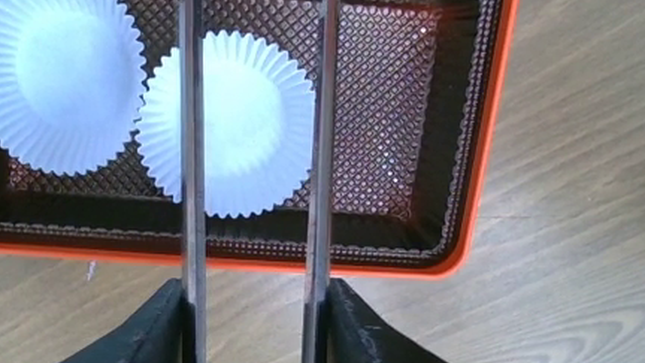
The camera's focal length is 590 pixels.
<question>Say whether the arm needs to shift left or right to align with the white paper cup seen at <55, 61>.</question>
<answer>left</answer>
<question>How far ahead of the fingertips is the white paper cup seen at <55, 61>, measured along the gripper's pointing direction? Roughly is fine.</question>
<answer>4 in</answer>
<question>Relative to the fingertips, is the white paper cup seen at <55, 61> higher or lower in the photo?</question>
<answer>higher</answer>
